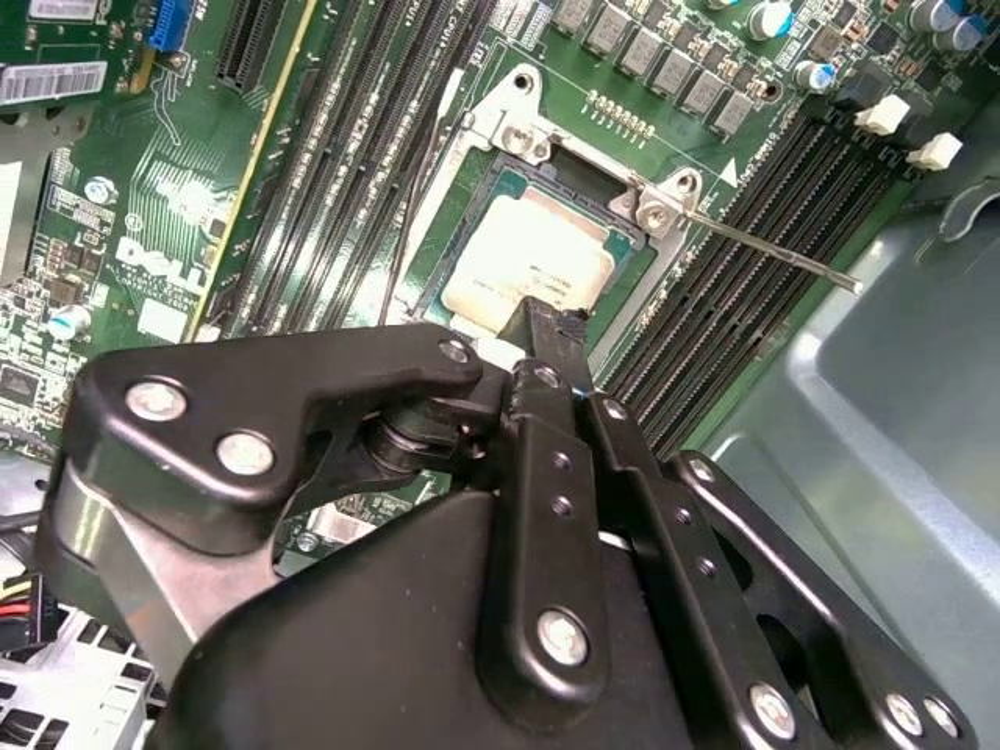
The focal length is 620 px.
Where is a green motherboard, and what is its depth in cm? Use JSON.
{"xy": [286, 164], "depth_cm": 17.0}
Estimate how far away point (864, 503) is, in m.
0.160
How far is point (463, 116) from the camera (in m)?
0.169
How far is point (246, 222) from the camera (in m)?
0.162
